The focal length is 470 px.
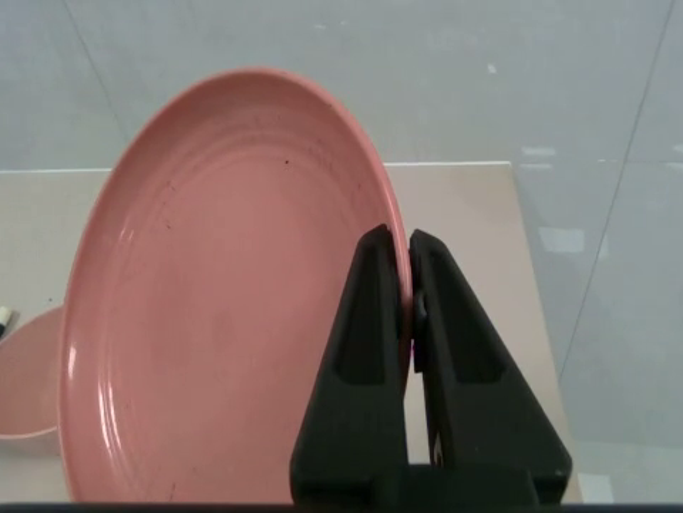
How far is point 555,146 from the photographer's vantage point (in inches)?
26.09

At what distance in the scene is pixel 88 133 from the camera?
804mm

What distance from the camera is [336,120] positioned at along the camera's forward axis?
5.26 inches

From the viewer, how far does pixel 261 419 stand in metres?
0.154

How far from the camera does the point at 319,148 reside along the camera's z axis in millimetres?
148

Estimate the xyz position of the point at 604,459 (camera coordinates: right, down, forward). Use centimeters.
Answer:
(68.8, 53.3, 116.9)

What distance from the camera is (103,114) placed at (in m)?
0.774

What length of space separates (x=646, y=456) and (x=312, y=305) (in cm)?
135.3

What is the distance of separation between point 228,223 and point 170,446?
8.4 centimetres

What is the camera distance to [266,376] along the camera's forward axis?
157 millimetres

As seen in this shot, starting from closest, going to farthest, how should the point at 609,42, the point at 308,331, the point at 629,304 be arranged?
the point at 308,331 < the point at 609,42 < the point at 629,304

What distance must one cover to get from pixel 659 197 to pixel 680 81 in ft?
0.596

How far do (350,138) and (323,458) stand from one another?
0.090 m

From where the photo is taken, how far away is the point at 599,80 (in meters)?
0.592

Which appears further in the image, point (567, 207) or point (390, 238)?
point (567, 207)

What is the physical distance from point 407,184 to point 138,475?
56.3 cm

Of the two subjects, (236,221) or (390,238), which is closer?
(390,238)

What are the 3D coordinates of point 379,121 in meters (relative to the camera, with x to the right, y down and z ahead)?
(0.056, -0.200, 0.690)

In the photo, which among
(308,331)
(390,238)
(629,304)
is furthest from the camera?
(629,304)

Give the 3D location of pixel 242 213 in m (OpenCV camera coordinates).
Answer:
(-0.036, -0.016, 0.171)

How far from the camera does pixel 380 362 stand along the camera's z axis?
8.1 cm

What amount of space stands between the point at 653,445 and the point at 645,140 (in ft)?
2.887

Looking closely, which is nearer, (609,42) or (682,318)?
(609,42)
